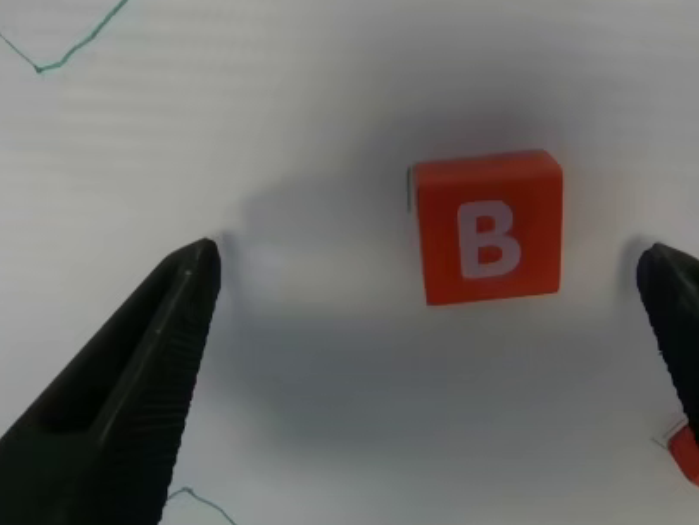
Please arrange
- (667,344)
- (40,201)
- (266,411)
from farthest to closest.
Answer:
(266,411) > (40,201) > (667,344)

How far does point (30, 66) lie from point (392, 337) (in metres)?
0.10

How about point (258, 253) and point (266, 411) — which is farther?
point (266, 411)

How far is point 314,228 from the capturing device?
0.442 feet

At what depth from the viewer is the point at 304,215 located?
0.13 metres

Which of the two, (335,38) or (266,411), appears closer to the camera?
(335,38)

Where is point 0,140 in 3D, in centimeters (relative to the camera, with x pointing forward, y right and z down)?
(12.9, -7.7, -2.7)

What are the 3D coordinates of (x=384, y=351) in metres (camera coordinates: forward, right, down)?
(0.150, 0.010, 0.024)

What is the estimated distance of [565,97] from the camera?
119 mm

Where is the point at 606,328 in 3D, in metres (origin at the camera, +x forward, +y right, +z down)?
(0.144, 0.069, 0.018)

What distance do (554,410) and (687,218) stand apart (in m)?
0.06

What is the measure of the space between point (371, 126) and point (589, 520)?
147mm

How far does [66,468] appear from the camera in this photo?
7.1 centimetres

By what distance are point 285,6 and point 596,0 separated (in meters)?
0.06

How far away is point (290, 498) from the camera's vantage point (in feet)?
0.57

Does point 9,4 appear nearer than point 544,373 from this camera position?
Yes

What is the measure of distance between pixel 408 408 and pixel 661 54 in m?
0.11

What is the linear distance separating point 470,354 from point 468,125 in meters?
0.06

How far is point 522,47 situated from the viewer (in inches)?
4.54

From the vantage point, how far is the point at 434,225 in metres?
0.12

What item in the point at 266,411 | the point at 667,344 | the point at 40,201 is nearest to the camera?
the point at 667,344

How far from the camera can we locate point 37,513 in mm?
66

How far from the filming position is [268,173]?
5.09 inches
